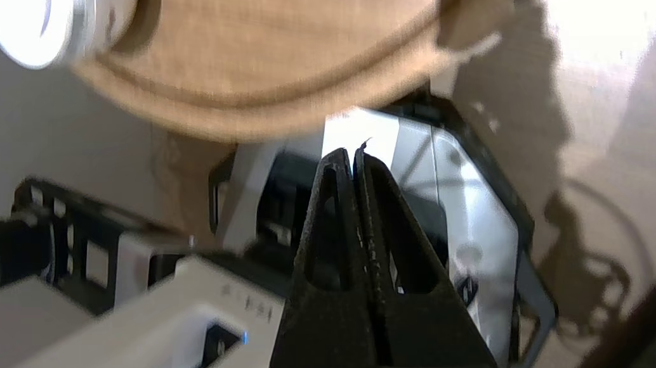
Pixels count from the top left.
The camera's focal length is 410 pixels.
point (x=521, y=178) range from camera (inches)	28.6
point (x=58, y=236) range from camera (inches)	21.0
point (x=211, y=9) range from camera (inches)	7.8
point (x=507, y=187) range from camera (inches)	21.4
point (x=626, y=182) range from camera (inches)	25.6
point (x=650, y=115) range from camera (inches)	24.0
